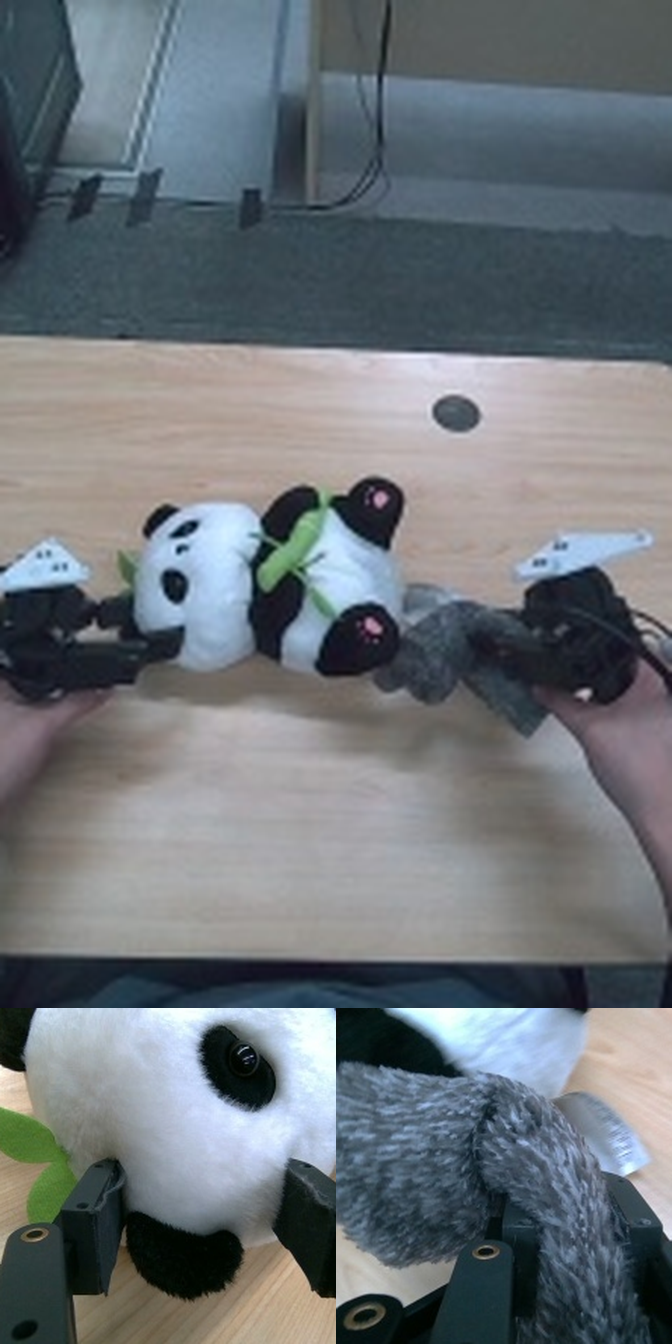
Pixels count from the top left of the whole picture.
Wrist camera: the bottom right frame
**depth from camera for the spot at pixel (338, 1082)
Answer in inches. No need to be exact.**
4 in

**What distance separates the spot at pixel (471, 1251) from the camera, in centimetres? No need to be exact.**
7 cm

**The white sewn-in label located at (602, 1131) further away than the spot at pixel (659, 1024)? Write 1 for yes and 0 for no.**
0

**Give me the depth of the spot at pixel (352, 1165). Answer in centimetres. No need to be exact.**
9 cm

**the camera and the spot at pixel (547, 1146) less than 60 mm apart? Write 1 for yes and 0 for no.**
0

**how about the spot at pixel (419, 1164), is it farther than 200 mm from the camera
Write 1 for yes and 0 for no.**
0

